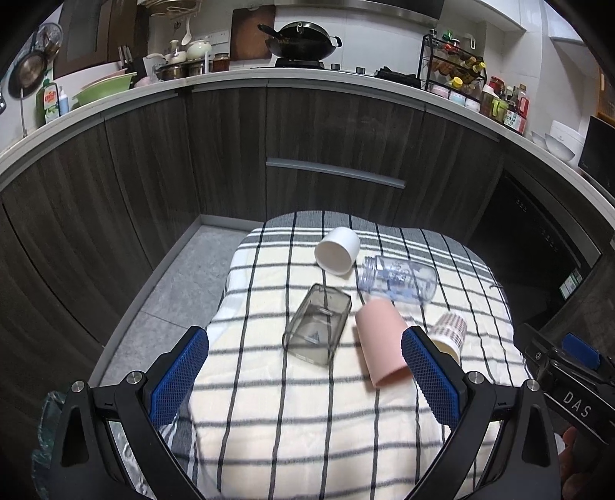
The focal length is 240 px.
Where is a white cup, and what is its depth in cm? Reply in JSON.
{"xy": [337, 250], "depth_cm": 38.5}
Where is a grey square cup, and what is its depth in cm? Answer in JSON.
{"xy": [318, 323], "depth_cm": 34.1}
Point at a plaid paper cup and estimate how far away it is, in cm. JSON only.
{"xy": [449, 334], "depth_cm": 26.3}
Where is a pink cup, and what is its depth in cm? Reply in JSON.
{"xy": [382, 342], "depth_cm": 26.2}
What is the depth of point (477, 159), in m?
0.72
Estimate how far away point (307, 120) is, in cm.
79.6
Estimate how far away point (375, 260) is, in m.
0.36
